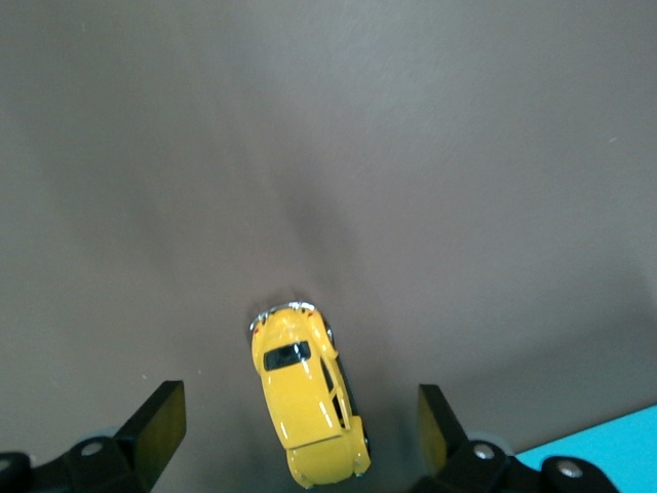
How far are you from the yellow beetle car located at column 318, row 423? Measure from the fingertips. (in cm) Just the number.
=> 5.9
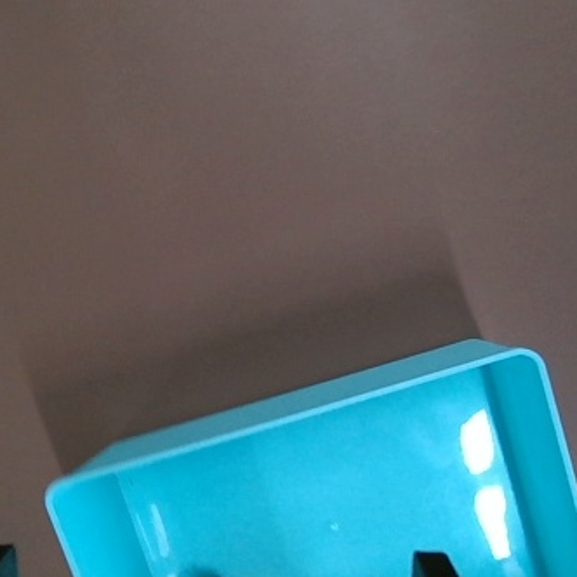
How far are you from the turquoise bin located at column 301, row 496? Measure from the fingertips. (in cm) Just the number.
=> 36.7
